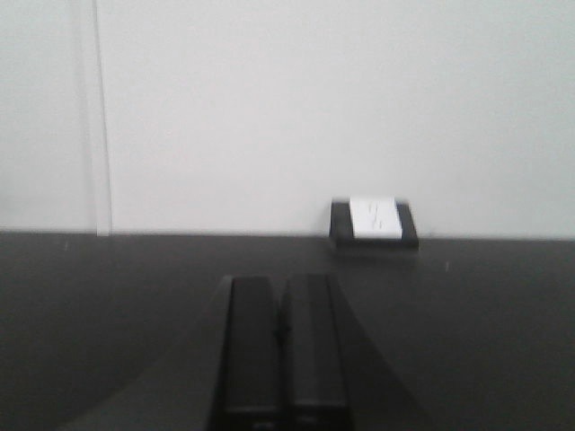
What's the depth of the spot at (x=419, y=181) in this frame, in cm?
About 85.1 cm from the camera.

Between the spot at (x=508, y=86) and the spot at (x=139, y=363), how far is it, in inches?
About 30.0 in apart.

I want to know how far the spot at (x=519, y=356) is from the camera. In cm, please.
Depth: 48.0 cm.

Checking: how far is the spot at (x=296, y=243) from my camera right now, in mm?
Looks like 816 mm.

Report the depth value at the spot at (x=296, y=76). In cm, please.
80.2 cm, roughly.

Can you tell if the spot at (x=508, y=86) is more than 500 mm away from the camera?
yes

